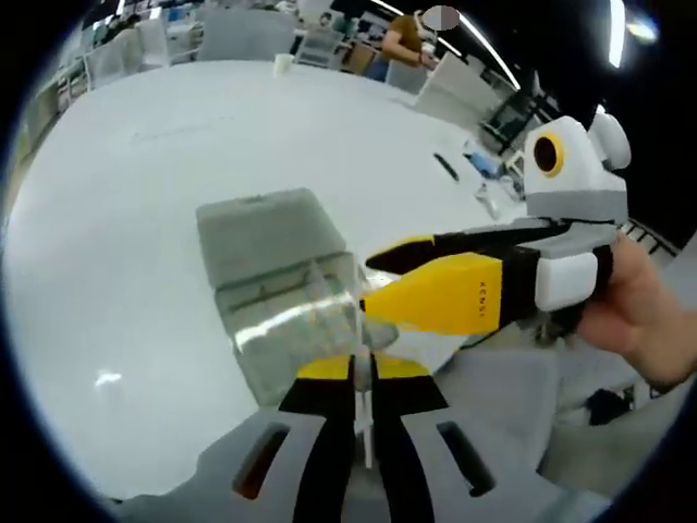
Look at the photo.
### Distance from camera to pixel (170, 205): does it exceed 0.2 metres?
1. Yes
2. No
1.

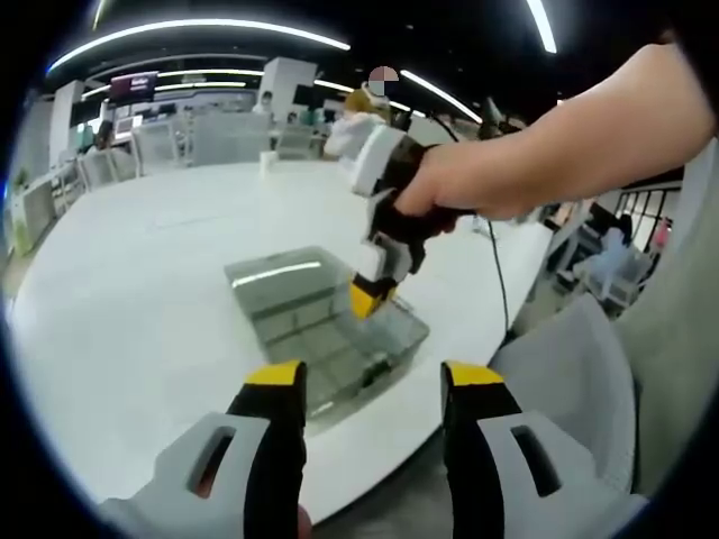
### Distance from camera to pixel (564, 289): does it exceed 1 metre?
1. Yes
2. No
1.

